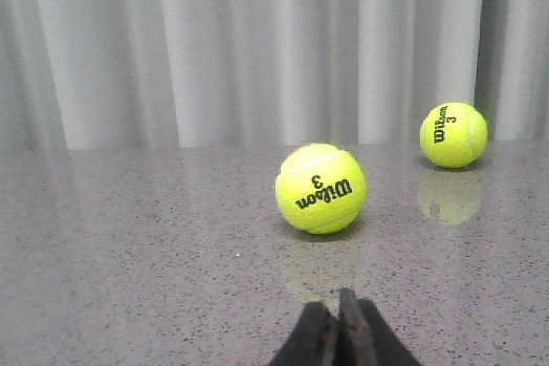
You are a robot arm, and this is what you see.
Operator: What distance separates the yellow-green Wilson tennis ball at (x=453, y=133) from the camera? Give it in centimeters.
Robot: 48.3 cm
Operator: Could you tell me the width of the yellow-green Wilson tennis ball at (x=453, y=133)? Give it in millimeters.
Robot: 63 mm
